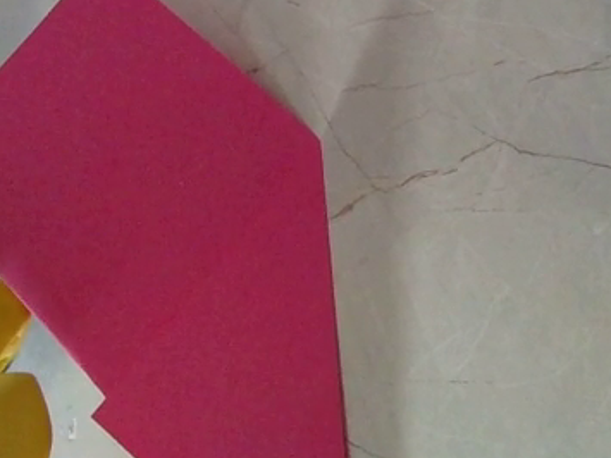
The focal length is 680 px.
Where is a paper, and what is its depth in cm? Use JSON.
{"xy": [174, 255], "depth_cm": 19.2}
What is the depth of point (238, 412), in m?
0.181
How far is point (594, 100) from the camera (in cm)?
13.8
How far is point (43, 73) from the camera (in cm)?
20.6
